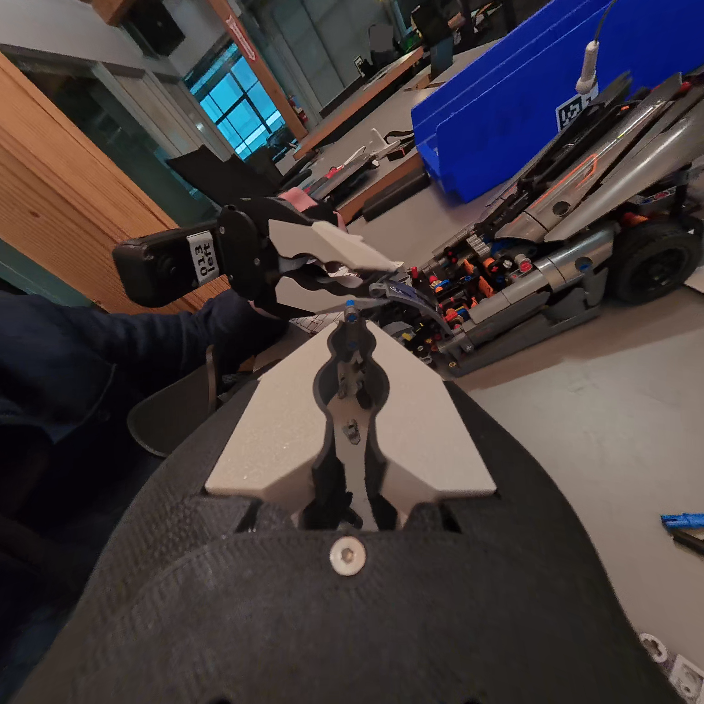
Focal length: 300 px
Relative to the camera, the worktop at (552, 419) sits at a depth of 176 millimetres.
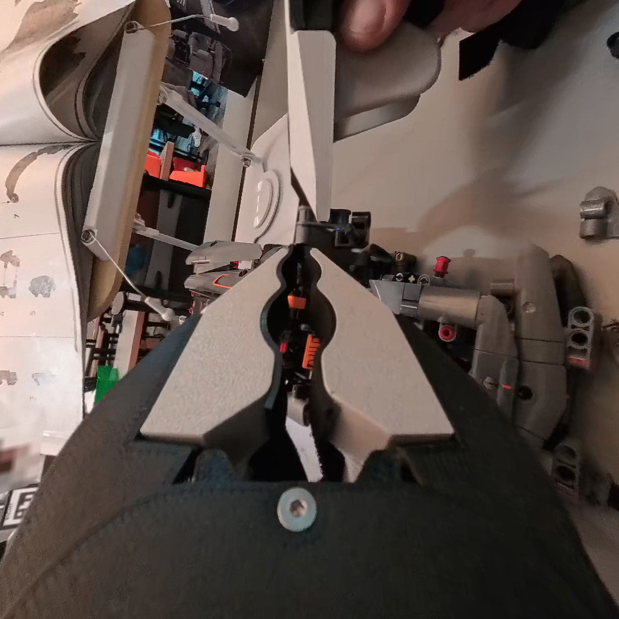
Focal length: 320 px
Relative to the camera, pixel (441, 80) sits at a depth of 205 millimetres.
